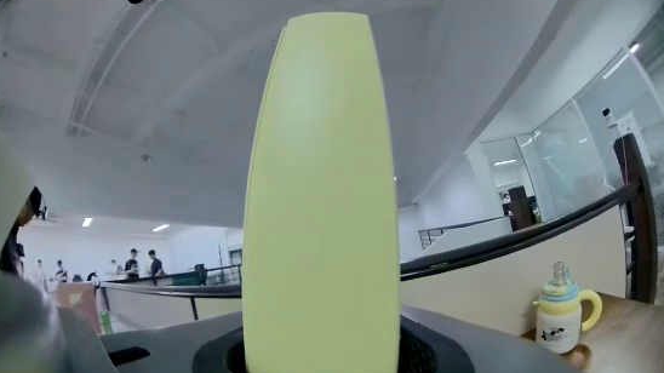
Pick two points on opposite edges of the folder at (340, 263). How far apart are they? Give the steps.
Real size ~ 5.6 cm
Opposite edges: (242, 263), (399, 263)
Size in the image = 399 - 242 = 157 px
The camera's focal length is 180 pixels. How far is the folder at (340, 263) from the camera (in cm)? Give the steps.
Distance from the camera = focal length * real size / size in the image = 180 * 5.6 / 157 = 6.4 cm
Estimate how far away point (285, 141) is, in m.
0.067
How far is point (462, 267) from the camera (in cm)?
40.8
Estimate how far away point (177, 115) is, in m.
2.150
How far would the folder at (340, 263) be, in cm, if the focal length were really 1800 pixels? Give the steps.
Distance from the camera = focal length * real size / size in the image = 1800 * 5.6 / 157 = 64.2 cm
